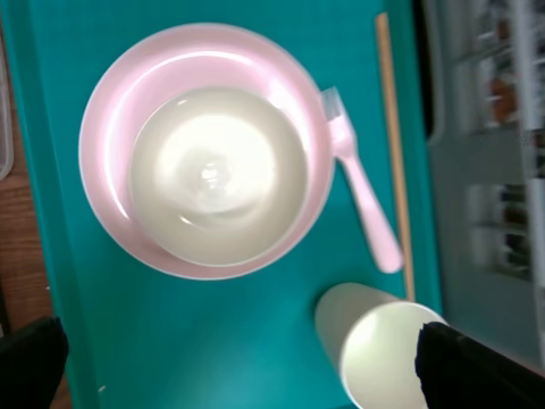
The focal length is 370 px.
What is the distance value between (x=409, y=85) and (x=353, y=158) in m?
0.073

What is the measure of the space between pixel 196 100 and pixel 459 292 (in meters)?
0.255

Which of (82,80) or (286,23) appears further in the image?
(286,23)

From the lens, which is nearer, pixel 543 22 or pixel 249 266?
pixel 249 266

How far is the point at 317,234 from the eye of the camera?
30.8cm

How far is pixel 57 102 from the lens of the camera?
10.42 inches

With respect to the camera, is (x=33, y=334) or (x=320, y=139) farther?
(x=320, y=139)

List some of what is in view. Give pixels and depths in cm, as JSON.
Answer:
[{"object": "white plate", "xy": [106, 192], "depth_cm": 26.5}, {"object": "bowl", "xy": [218, 170], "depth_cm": 28.7}]

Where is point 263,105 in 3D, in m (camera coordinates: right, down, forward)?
(-0.007, -0.077, 0.289)

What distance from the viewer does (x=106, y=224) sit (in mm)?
258

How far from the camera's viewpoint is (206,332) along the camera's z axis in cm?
29.7

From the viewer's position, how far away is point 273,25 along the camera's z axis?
292 mm

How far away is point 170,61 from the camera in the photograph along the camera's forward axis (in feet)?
0.885

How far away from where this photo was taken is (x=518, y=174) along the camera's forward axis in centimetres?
23.5

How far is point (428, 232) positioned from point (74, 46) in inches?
12.39

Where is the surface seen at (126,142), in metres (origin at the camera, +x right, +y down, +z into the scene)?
(-0.110, -0.047, 0.271)

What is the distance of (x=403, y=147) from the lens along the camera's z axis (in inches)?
12.30

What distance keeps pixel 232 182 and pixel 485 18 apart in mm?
198
